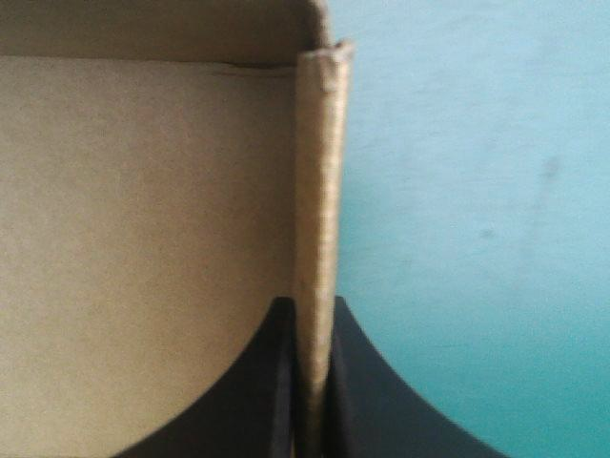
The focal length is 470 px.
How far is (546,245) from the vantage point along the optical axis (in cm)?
21.4

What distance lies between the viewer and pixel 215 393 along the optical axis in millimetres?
76

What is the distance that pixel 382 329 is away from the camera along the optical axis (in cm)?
21.8

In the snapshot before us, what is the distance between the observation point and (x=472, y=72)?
7.75 inches

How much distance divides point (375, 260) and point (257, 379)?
5.41 inches

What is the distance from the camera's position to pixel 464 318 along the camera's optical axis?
21.9 centimetres

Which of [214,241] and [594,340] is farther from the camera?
[594,340]

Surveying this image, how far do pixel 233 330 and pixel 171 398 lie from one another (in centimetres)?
4.1

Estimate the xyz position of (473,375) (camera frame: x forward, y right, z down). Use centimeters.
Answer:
(22.4, 8.0, 8.0)

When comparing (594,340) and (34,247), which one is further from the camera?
(594,340)

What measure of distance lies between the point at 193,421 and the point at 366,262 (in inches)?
5.93

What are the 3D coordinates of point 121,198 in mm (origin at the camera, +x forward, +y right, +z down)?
(173, -67, -3)

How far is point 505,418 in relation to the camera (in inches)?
9.03

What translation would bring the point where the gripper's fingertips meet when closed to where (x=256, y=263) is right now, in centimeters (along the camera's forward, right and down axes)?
(5.7, -1.9, -1.0)

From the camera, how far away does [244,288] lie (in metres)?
0.182

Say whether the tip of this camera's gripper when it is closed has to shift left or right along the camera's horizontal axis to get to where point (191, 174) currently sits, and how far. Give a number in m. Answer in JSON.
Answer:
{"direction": "left", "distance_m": 0.042}

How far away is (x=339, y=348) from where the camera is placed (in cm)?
9.1

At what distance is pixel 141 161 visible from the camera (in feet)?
0.555

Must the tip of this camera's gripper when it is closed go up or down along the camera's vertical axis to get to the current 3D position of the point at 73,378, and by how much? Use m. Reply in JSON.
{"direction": "down", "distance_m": 0.037}

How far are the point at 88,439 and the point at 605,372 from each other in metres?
0.237

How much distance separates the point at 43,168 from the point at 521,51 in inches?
7.56

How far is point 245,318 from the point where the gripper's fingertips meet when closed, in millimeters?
68

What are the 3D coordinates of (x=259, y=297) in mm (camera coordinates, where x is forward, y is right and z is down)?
(183, -17, 35)

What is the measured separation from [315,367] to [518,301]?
0.160 meters
